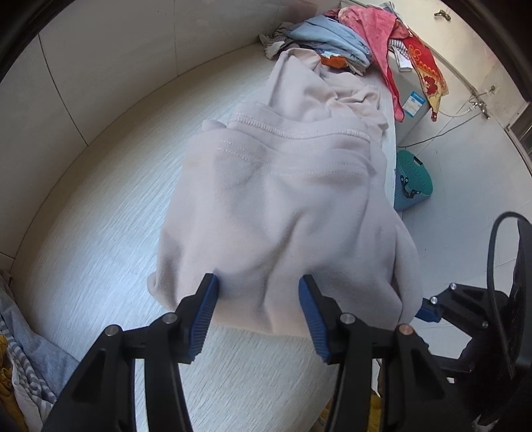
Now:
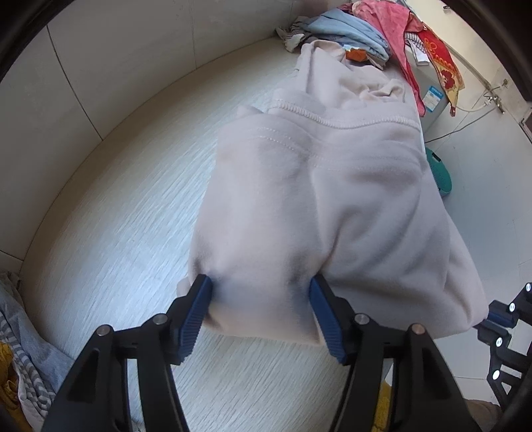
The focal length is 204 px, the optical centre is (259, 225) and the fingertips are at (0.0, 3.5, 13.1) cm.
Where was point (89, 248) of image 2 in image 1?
[76, 246]
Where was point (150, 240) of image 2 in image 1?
[129, 238]
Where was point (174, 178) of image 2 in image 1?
[151, 184]
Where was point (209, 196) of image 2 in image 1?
[175, 200]
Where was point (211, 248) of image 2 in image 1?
[178, 245]
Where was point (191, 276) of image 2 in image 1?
[158, 270]
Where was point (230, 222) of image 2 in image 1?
[193, 223]
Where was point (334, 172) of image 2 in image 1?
[287, 177]
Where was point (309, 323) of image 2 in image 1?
[264, 314]
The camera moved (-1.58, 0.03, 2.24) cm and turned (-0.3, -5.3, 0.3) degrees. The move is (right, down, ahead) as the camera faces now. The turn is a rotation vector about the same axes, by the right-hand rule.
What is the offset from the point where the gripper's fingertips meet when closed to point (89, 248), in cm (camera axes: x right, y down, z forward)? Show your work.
Match in image 1: (76, 246)
Lens distortion: too large to triangulate
Estimated depth: about 14.2 cm
Right of the camera: about -16.0 cm
Down from the camera: about 2.2 cm
From the fingertips = (right, down, depth) - fingertips = (-16.0, 2.2, 14.2) - (0.0, 3.5, 13.1) = (-16.0, -1.3, 1.1) cm
Between the fingers? no
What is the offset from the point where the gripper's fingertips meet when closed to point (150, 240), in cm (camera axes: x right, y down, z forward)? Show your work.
Match in image 1: (129, 238)
Lens distortion: too large to triangulate
Estimated depth: about 15.1 cm
Right of the camera: about -9.0 cm
Down from the camera: about 1.2 cm
From the fingertips = (right, down, depth) - fingertips = (-9.0, 1.2, 15.1) - (0.0, 3.5, 13.1) = (-9.0, -2.3, 2.0) cm
Between the fingers? no
